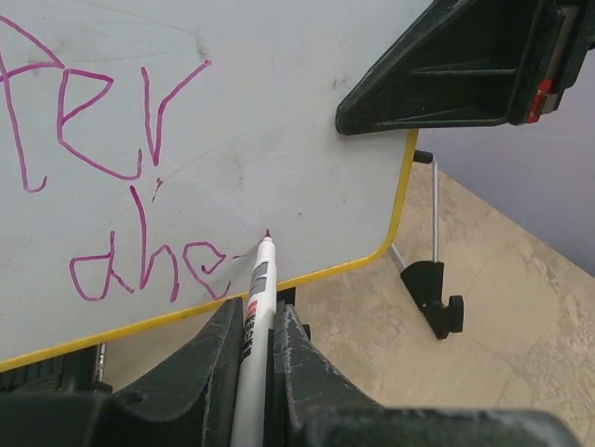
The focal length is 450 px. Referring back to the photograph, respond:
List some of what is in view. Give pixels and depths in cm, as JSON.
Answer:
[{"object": "marker", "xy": [259, 273], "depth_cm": 17.0}]

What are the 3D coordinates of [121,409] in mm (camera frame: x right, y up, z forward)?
(-14, -15, 34)

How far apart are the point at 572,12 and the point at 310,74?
0.110 m

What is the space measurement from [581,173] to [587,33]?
0.418 meters

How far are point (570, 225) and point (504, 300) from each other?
0.659 ft

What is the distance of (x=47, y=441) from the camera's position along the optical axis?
0.098 ft

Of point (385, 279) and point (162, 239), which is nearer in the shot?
point (162, 239)

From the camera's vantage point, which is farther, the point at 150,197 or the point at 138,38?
the point at 150,197

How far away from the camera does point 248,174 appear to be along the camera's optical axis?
19.1cm

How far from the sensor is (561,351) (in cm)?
43.1

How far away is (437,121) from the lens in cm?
20.8

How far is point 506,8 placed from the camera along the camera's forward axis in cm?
19.1

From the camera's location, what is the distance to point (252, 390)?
10.2cm

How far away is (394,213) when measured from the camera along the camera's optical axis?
0.811 feet

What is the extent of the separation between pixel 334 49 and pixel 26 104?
0.113 meters

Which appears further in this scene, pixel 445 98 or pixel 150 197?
pixel 445 98

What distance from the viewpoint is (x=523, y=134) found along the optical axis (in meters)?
0.559

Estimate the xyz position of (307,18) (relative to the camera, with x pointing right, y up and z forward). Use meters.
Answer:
(0.004, 0.076, 0.168)
